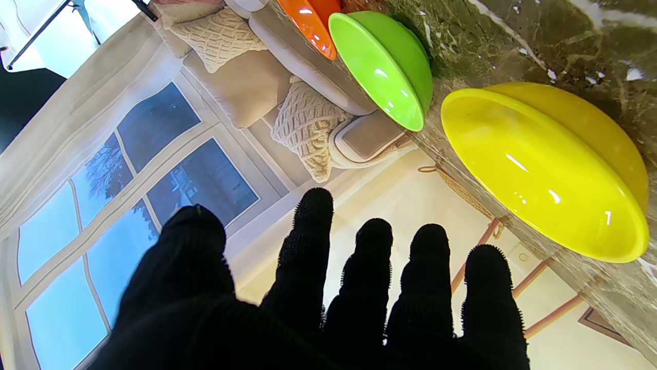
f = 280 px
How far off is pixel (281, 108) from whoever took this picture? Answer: Approximately 68.7 centimeters.
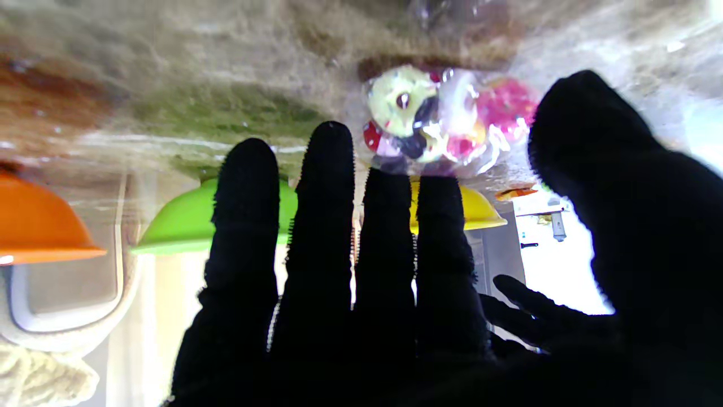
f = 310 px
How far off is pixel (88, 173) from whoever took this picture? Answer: Approximately 17.8 centimeters.
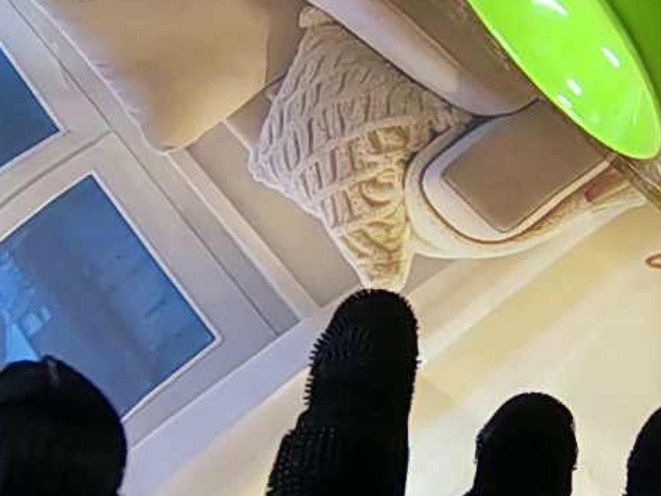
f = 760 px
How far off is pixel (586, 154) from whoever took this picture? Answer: Approximately 60.1 centimeters.
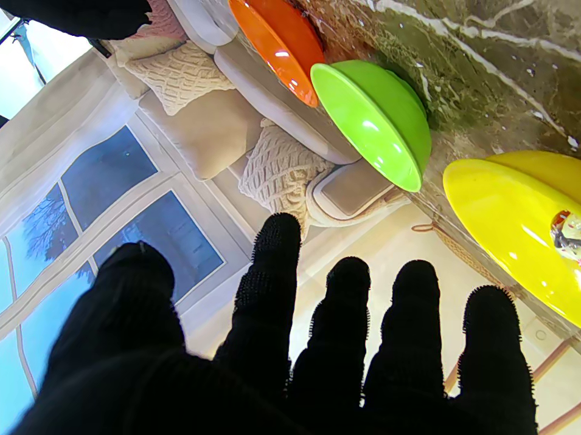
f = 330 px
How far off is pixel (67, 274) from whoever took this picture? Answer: Approximately 70.9 centimeters.
